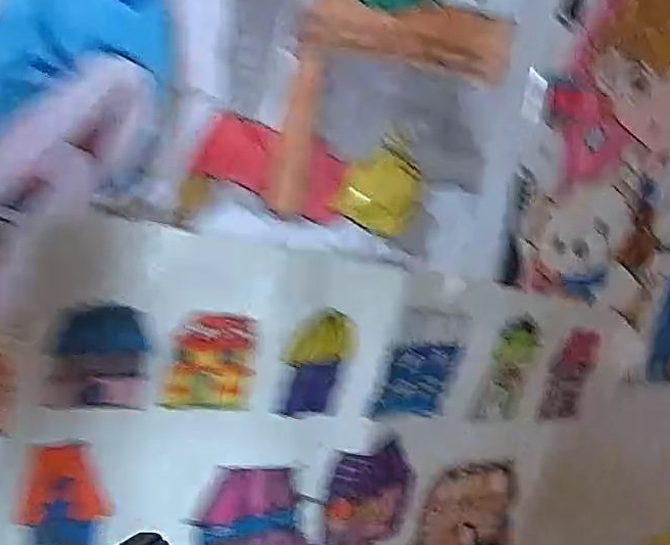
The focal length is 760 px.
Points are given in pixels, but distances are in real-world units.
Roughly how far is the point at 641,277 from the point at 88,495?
0.36 meters

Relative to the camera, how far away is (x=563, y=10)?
0.40 metres

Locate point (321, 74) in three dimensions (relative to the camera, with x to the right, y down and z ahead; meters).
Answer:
(-0.008, -0.092, 0.347)

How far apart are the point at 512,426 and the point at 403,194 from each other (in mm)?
168

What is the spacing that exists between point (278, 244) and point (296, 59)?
0.09m

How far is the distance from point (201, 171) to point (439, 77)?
0.422ft

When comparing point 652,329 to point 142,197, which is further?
point 652,329

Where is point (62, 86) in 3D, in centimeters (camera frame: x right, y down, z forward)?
(-11.4, -7.8, 29.8)

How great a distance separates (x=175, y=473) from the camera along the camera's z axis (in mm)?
359

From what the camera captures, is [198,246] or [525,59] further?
[525,59]

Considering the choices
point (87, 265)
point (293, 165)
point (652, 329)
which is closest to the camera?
point (87, 265)

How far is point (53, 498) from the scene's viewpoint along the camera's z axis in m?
0.33

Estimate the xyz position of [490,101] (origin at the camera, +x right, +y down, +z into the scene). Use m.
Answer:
(0.080, -0.091, 0.390)

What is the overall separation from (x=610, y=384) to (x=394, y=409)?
0.17m

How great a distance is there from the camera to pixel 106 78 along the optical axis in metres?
0.31

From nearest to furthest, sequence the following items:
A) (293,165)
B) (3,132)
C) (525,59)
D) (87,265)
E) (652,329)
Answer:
(3,132) → (87,265) → (293,165) → (525,59) → (652,329)

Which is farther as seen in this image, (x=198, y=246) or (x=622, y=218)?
(x=622, y=218)

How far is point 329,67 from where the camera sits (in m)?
0.35

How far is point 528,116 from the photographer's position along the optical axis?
402 mm

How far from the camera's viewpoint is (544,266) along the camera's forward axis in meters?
0.43

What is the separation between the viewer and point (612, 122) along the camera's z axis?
431 millimetres

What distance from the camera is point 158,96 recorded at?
317 millimetres

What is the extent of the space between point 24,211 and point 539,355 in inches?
11.79
